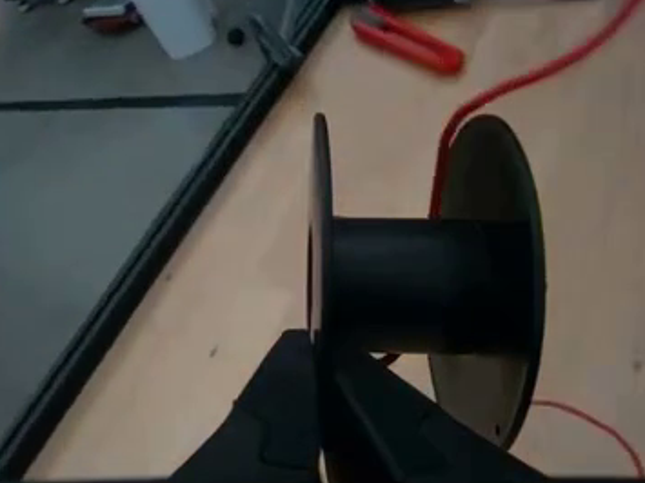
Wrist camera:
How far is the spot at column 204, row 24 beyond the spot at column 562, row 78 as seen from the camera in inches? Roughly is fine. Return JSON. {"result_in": 81}
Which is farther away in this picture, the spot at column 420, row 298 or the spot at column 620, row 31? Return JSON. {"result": "spot at column 620, row 31"}
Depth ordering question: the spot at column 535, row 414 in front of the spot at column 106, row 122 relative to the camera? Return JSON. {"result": true}
